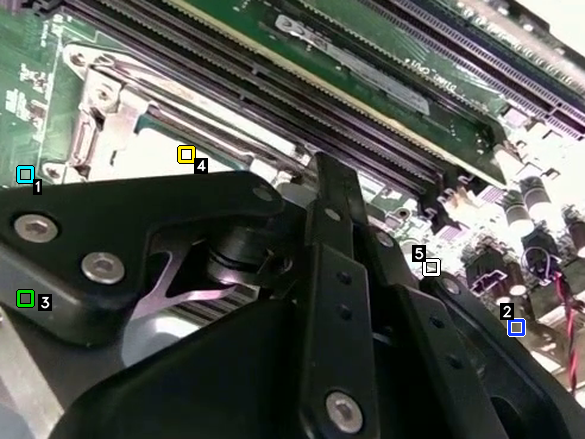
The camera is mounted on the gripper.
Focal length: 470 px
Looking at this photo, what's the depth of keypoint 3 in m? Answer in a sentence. Keypoint 3 lies at roughly 0.070 m from the camera.
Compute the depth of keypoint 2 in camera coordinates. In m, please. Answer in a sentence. The distance from the camera to keypoint 2 comes out to 0.191 m.
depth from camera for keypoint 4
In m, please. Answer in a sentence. Keypoint 4 sits 0.167 m from the camera.
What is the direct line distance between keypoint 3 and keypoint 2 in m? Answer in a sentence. In the real scene, keypoint 3 and keypoint 2 are separated by 0.181 m, point to point.
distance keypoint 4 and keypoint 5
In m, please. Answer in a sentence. The actual distance between keypoint 4 and keypoint 5 is close to 0.109 m.
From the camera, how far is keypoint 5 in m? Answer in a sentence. The distance from the camera to keypoint 5 comes out to 0.197 m.
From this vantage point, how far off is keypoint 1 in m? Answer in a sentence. The estimated depth of keypoint 1 from the camera is 0.196 m.
